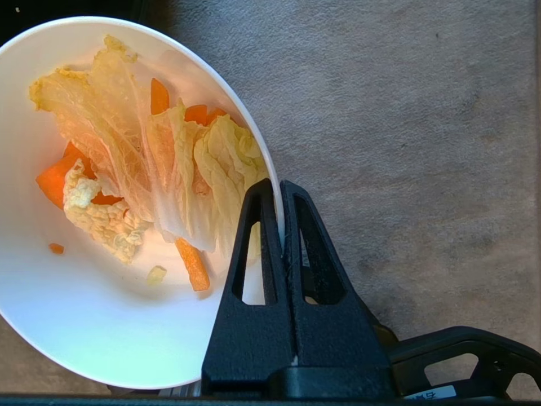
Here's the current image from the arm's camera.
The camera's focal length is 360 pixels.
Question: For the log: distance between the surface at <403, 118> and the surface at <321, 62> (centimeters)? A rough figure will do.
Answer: approximately 18 cm

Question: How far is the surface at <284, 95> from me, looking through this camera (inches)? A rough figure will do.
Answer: approximately 28 in

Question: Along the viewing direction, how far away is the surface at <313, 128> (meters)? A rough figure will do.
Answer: approximately 0.71 m

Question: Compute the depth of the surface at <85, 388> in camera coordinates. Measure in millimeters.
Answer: approximately 969 mm

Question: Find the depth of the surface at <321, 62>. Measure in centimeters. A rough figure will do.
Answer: approximately 68 cm

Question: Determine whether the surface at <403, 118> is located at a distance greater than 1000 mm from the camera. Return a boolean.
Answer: false

